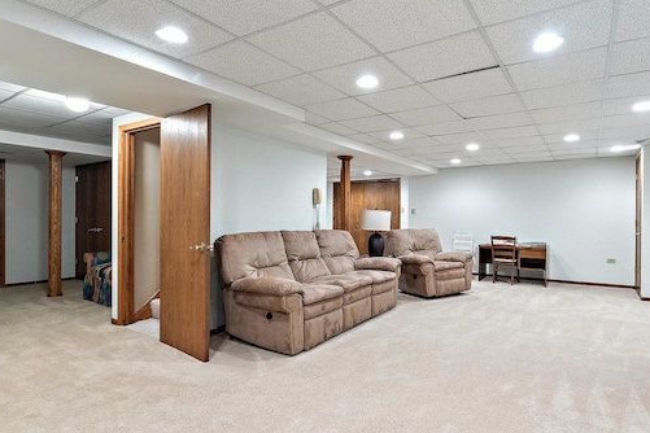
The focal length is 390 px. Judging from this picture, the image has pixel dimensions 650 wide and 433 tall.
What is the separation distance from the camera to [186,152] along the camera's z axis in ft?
11.7

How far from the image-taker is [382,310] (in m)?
4.73

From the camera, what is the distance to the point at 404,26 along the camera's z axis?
7.17 ft

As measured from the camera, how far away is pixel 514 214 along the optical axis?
7.45m

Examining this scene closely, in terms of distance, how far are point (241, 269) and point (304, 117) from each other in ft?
5.47

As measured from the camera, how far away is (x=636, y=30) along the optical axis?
2.08m

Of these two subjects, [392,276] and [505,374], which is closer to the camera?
[505,374]

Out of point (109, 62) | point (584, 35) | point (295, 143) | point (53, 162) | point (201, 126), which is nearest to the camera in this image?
point (584, 35)

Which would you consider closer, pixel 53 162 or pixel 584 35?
pixel 584 35

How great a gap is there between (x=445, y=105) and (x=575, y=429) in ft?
9.19

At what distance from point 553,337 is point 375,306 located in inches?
74.5

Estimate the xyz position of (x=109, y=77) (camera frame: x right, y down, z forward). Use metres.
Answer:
(-1.48, -0.97, 2.82)

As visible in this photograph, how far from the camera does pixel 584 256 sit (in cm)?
669

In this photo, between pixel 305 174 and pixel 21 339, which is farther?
pixel 305 174

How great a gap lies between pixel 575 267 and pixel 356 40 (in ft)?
21.4

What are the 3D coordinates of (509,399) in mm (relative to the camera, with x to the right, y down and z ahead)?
(1218, 1208, 2470)

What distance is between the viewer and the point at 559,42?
2.28 meters

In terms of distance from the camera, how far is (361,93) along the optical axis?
3.43 metres

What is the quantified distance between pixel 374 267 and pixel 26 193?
6.61 meters

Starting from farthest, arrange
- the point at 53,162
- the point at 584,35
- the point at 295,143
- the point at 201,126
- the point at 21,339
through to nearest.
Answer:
1. the point at 53,162
2. the point at 295,143
3. the point at 21,339
4. the point at 201,126
5. the point at 584,35

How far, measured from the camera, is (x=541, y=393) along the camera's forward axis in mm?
2544

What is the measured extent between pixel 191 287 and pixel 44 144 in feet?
13.2

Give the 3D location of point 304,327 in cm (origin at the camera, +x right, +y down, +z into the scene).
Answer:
(-17, 99, 350)
